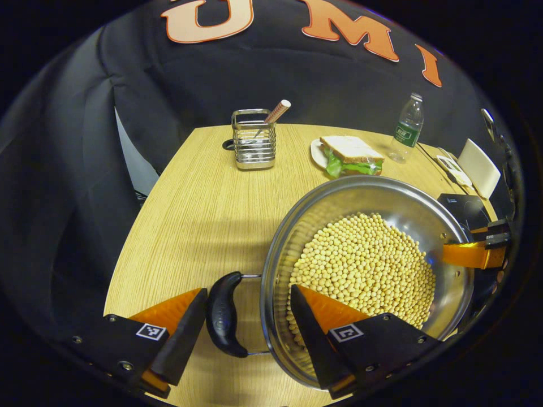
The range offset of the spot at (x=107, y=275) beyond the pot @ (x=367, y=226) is 0.207 m.
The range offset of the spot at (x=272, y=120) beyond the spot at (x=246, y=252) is 0.053 m.
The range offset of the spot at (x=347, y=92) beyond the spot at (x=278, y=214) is 0.204 m.
